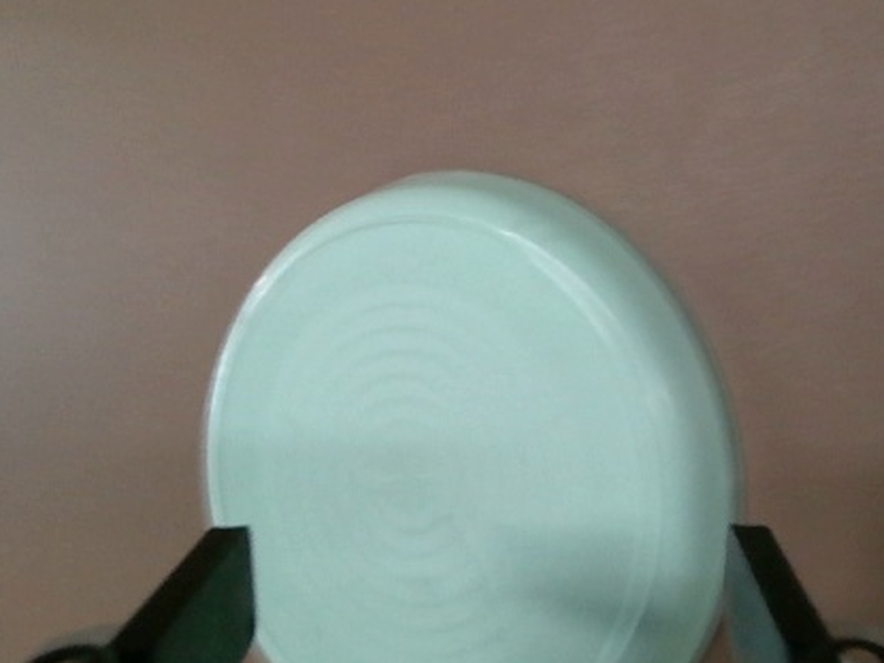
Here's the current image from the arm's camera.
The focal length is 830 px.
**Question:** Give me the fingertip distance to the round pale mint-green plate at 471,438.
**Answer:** 6.7 centimetres

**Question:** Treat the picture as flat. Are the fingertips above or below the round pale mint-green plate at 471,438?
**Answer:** below

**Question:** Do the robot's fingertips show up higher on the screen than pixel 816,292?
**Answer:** no

